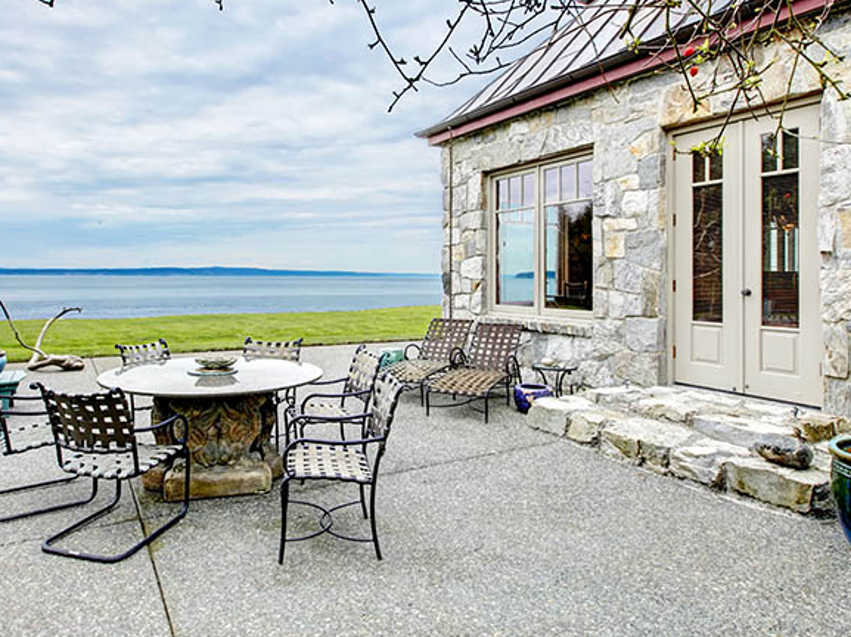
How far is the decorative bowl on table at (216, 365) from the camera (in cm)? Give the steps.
Edges: (194, 369), (237, 369)
Physical size ≈ 30.9 cm
Size in the image = 237 - 194 = 43 px
Focal length ≈ 590 px
Depth = focal length · physical size / size in the image = 590 · 30.9 / 43 = 424.0 cm
